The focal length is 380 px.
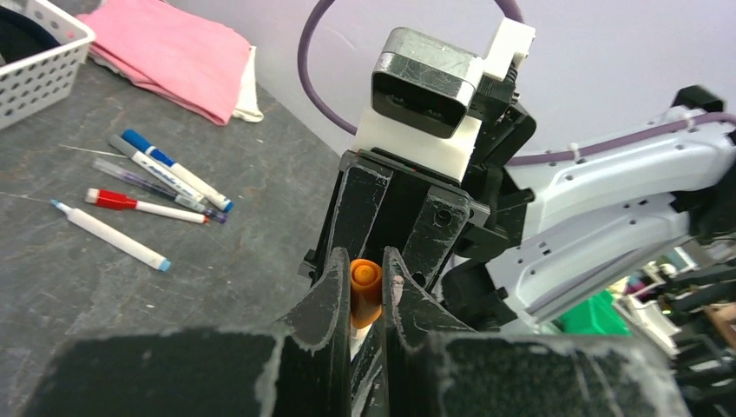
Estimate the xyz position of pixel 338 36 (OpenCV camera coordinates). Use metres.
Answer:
(-0.065, -0.315, 0.679)

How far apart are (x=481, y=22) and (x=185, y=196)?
0.520 m

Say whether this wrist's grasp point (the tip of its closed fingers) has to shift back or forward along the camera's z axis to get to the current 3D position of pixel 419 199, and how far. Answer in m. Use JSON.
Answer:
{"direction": "forward", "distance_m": 0.034}

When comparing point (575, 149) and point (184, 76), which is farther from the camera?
point (184, 76)

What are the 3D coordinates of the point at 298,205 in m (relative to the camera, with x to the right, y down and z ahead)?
(-0.111, -0.006, 0.550)

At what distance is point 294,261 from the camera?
0.472 m

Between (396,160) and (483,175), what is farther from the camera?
(483,175)

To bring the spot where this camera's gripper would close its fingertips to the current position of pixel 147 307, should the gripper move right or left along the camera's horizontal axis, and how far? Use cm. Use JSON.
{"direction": "left", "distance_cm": 19.6}

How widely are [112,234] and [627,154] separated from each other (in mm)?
454

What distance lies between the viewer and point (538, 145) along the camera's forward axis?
0.660 m

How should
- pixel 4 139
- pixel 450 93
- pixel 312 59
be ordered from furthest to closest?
pixel 312 59 > pixel 4 139 > pixel 450 93

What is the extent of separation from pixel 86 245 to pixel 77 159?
0.106 metres

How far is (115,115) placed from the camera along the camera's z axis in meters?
0.443

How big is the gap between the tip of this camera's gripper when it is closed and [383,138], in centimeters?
6.9

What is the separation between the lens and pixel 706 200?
0.338m

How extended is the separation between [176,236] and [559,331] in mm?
791

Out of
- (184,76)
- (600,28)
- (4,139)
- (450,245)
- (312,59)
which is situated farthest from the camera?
(312,59)

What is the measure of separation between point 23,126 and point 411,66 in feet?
1.367

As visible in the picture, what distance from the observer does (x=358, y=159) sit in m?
0.177

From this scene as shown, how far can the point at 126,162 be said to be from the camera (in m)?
0.410

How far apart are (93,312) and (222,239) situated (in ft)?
0.478

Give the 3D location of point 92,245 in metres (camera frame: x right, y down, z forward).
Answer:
(-0.250, 0.032, 0.330)

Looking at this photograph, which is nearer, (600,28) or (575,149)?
(575,149)

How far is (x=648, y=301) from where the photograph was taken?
1240mm

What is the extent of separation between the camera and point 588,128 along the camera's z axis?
2.064 ft

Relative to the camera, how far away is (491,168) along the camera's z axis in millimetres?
273

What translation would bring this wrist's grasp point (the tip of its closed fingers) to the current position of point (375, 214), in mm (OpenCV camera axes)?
(3, -16, 27)
